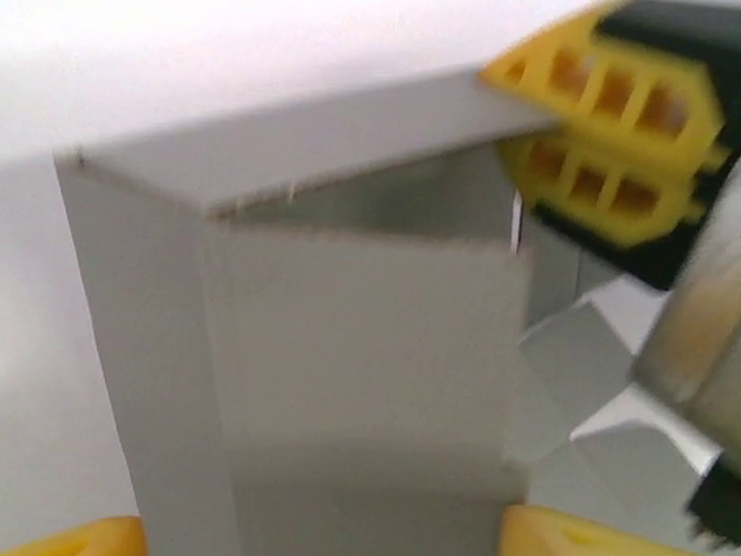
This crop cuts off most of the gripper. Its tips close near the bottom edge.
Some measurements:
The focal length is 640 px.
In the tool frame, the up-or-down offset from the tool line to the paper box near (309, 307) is 33 mm up.
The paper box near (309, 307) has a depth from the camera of 90 mm.
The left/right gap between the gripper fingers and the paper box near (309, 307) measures 1 mm to the left.
